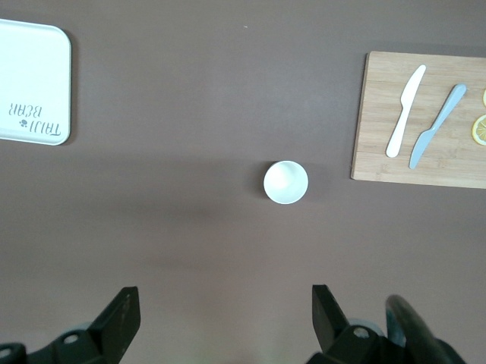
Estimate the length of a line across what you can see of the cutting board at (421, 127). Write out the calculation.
Real size ~ 24.1 cm
Edge pixels: (418, 184), (426, 54)
Size in pixels = sqrt((426 - 418)**2 + (184 - 54)**2) = 130 px
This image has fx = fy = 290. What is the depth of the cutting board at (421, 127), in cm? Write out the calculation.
Distance = focal length * real size / size in pixels = 290 * 24.1 / 130 = 53.8 cm
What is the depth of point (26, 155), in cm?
59.5
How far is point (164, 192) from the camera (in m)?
0.603
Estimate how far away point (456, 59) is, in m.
0.530
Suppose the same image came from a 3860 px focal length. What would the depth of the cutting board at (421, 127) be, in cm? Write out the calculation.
Distance = focal length * real size / size in pixels = 3860 * 24.1 / 130 = 715.6 cm
